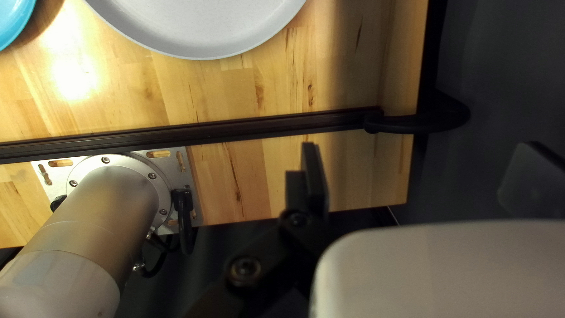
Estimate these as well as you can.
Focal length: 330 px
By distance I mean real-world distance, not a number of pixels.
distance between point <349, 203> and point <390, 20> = 23.8 centimetres
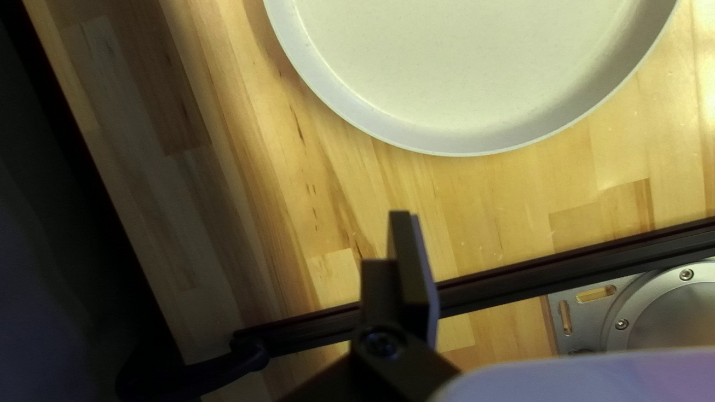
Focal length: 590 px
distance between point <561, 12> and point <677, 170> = 13.4 centimetres
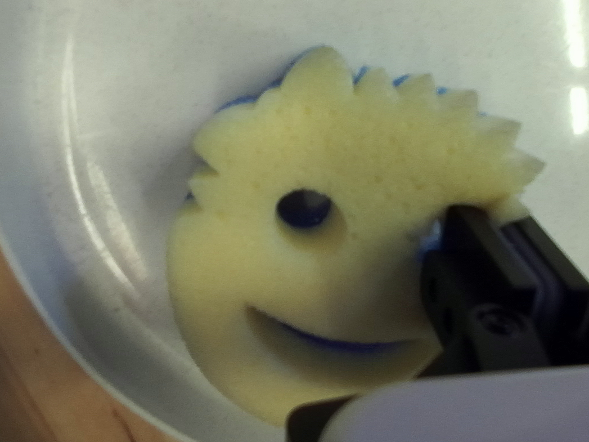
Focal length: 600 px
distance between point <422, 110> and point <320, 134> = 2.4 centimetres
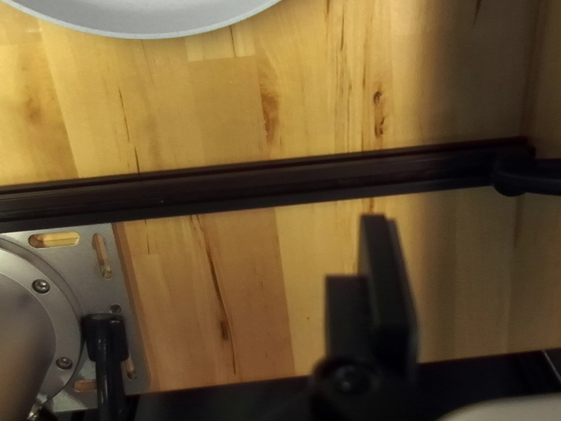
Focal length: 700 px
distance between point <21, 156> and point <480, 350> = 30.4 centimetres
